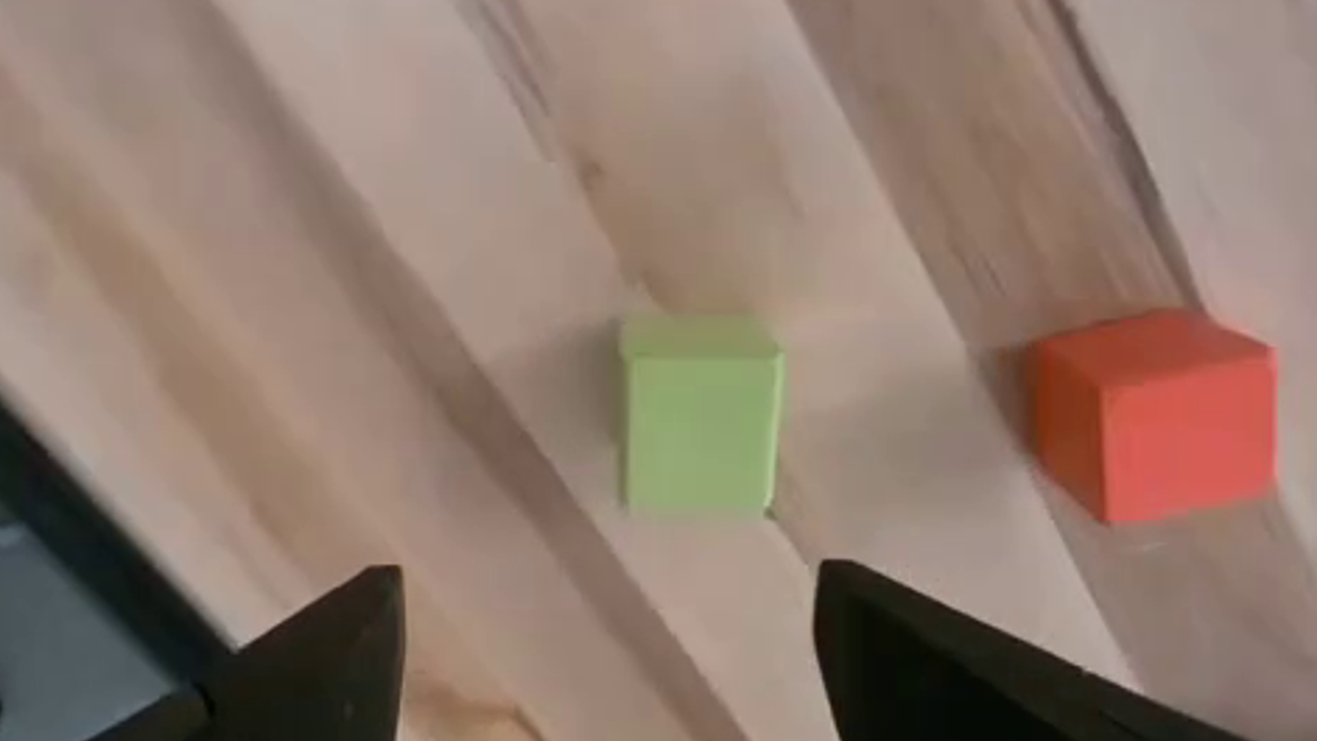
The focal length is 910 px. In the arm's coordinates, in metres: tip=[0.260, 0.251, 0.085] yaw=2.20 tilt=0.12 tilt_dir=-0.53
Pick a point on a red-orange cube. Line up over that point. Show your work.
Red-orange cube: at (1153, 384)
Spot straight below the gripper: (630, 413)
Gap right in the image ≈ 0.093 m
Gap up in the image ≈ 0.007 m
Image right, in the arm's axes = (cos(yaw), sin(yaw)) = (cos(2.20), sin(2.20)) = (-0.589, 0.808)
Image up, in the arm's axes = (-sin(yaw), cos(yaw)) = (-0.808, -0.589)
Move = gap right * image right + gap up * image up = 0.093 * (-0.589, 0.808) + 0.007 * (-0.808, -0.589) = (-0.060, 0.071) m
New position = tip + move = (0.260, 0.251) + (-0.060, 0.071) = (0.200, 0.322) m
Length of the move = sqrt((-0.060)^2 + 0.071^2) = 0.093 m
Lined up before moving (within 0.02 m)? 0.093 >= 0.02, so no
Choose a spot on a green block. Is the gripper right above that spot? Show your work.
Green block: at (700, 359)
Spot straight below the gripper: (630, 413)
Gap right in the image ≈ 0.012 m
Gap up in the image ≈ 0.010 m
Image right, in the arm's axes = (cos(yaw), sin(yaw)) = (cos(2.20), sin(2.20)) = (-0.589, 0.808)
Image up, in the arm's axes = (-sin(yaw), cos(yaw)) = (-0.808, -0.589)
Move = gap right * image right + gap up * image up = 0.012 * (-0.589, 0.808) + 0.010 * (-0.808, -0.589) = (-0.015, 0.004) m
New position = tip + move = (0.260, 0.251) + (-0.015, 0.004) = (0.245, 0.255) m
Length of the move = sqrt((-0.015)^2 + 0.004^2) = 0.016 m
Lined up (within 0.02 m)? 0.016 < 0.02, so yes
